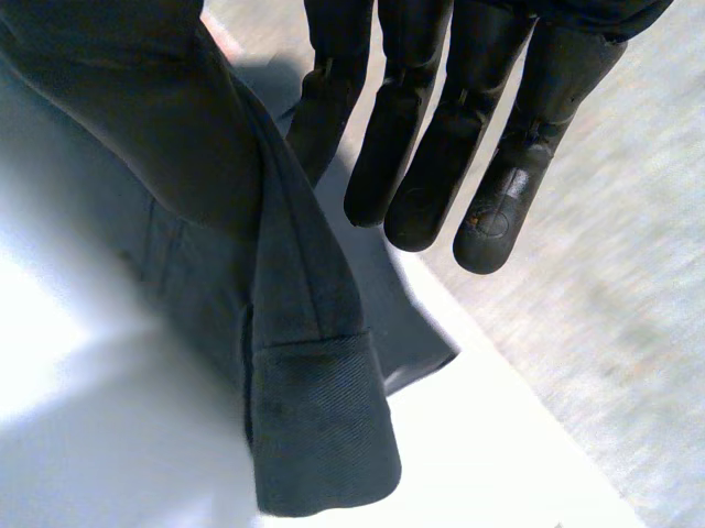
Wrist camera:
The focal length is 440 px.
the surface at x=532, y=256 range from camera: 22.5 in.
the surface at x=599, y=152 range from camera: 21.0 in.
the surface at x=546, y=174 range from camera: 22.0 in.
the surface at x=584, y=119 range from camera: 21.2 in.
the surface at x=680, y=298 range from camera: 20.1 in.
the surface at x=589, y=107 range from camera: 21.0 in.
